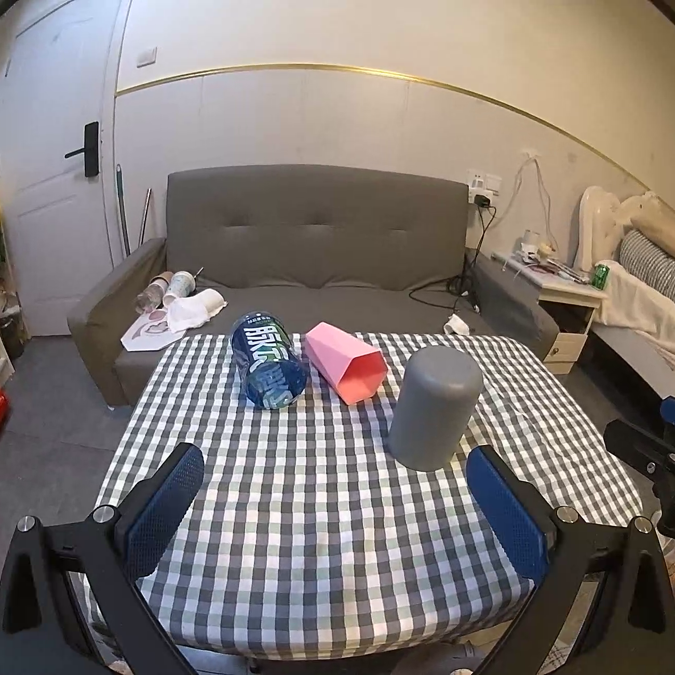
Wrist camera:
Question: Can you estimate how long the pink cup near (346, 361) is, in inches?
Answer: approx. 4.3 in

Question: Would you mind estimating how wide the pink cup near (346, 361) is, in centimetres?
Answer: approx. 5.9 cm

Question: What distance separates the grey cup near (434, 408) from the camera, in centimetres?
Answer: approx. 24.2 cm

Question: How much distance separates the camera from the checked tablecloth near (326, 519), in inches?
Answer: approx. 9.3 in

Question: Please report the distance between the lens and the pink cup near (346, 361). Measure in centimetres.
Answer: approx. 32.7 cm

